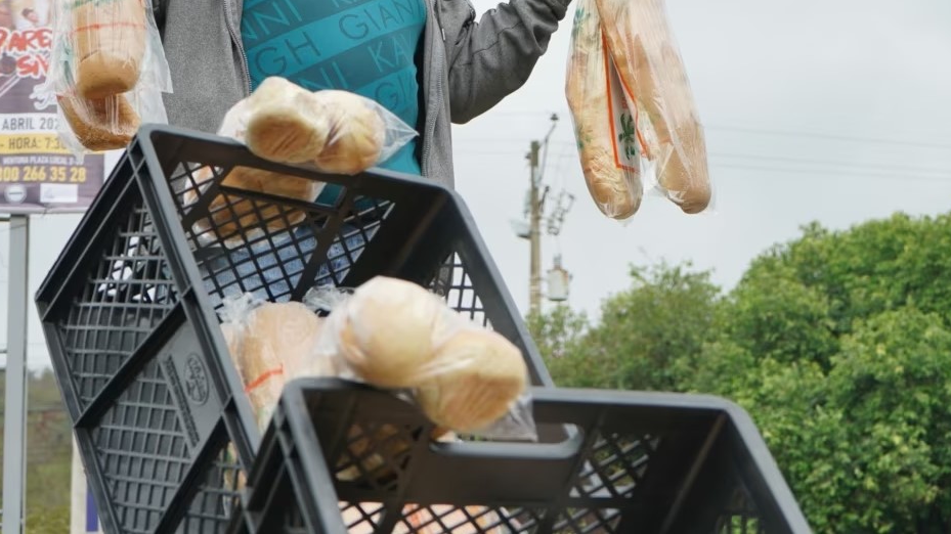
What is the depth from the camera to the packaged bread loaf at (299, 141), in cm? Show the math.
Edges: (195, 233), (374, 100)
True span parallel to the image plane ≈ 30.8 cm
Span in the image = √((374 − 195)² + (233 − 100)²) = 223 px
Focal length ≈ 1570 px
Distance = focal length × true span / span in the image = 1570 × 30.8 / 223 = 216.8 cm
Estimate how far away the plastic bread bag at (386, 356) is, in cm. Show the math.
Edges: (384, 276), (384, 480)
True span parallel to the image plane ≈ 22.1 cm
Span in the image = 480 − 276 = 204 px
Distance = focal length × true span / span in the image = 1570 × 22.1 / 204 = 170.1 cm
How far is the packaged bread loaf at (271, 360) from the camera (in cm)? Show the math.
Edges: (265, 301), (265, 426)
True span parallel to the image plane ≈ 17.3 cm
Span in the image = 426 − 301 = 125 px
Distance = focal length × true span / span in the image = 1570 × 17.3 / 125 = 217.3 cm
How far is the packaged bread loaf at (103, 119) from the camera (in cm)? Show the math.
Edges: (62, 117), (140, 117)
True span parallel to the image plane ≈ 12.0 cm
Span in the image = 140 − 62 = 78 px
Distance = focal length × true span / span in the image = 1570 × 12.0 / 78 = 241.5 cm
